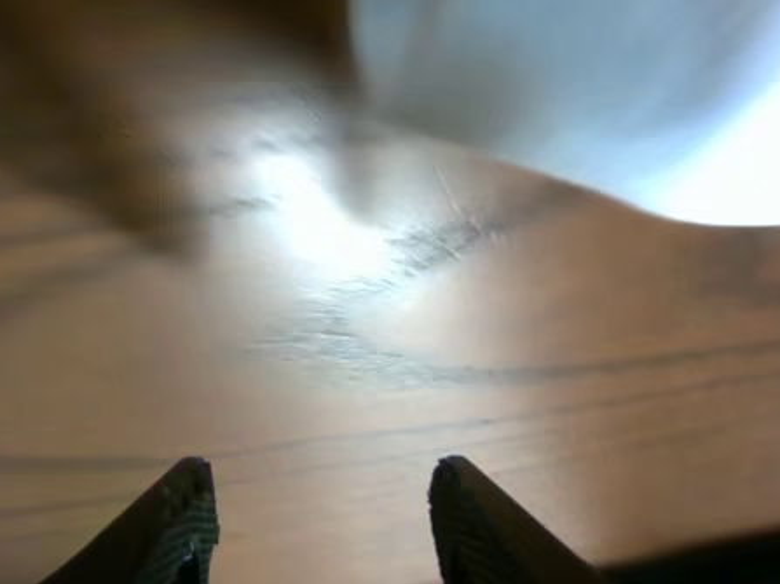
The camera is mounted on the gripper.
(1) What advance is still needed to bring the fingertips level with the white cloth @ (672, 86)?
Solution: That'd be 1.4 in.
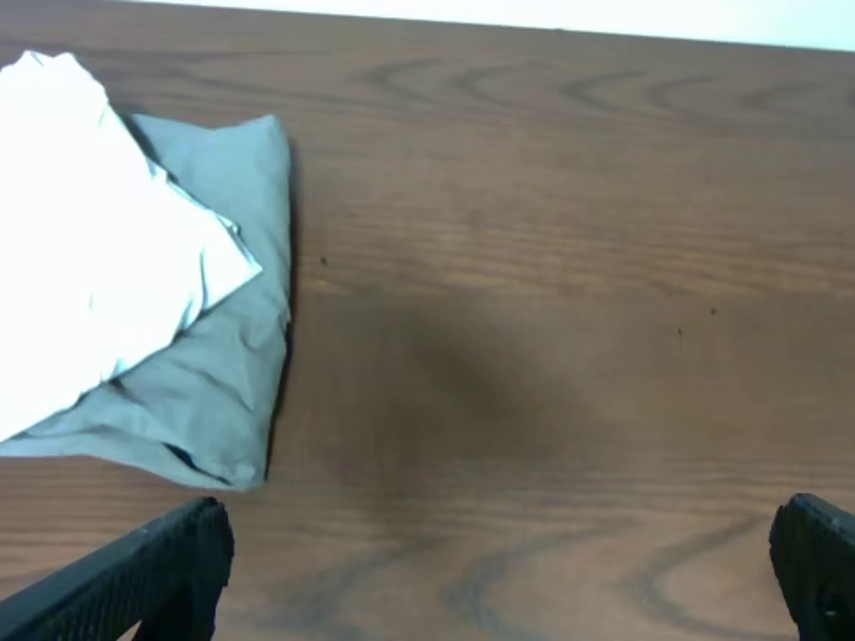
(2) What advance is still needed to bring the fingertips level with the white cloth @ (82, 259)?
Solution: That'd be 9.6 in.
